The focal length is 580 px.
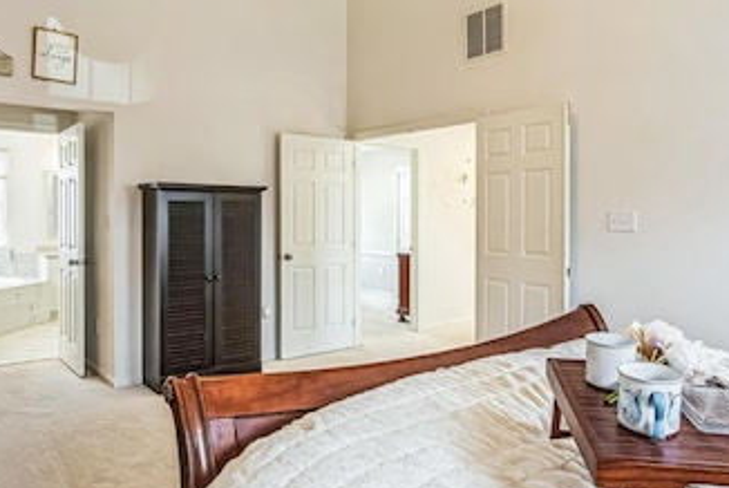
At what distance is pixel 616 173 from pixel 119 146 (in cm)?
349

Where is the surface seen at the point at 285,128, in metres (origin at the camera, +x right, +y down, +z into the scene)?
(-0.70, -1.04, 5.17)

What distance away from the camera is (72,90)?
13.2 feet

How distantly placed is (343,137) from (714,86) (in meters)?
3.16

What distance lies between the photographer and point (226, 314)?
453 centimetres

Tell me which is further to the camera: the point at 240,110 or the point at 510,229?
the point at 240,110

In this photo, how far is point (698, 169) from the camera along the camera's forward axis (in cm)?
334

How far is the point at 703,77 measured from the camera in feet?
10.8

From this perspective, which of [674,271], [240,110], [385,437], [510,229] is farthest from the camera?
[240,110]

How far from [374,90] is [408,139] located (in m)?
1.21

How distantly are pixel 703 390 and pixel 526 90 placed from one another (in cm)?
315

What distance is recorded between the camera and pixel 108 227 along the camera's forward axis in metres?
4.35

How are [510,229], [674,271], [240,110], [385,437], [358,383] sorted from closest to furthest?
[385,437] < [358,383] < [674,271] < [510,229] < [240,110]

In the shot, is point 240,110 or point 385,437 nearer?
point 385,437

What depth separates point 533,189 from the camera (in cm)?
389

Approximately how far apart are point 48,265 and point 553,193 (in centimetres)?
634

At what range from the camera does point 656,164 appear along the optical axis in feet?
11.4

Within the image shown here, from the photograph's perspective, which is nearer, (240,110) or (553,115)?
(553,115)

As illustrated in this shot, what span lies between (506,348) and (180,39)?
12.0 feet

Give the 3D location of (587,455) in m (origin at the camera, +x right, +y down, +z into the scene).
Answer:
(0.39, 0.36, 0.99)

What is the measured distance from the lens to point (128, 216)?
14.2 ft

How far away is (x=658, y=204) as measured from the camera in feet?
11.4

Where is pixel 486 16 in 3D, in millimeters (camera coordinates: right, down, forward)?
(929, -1721, 4281)
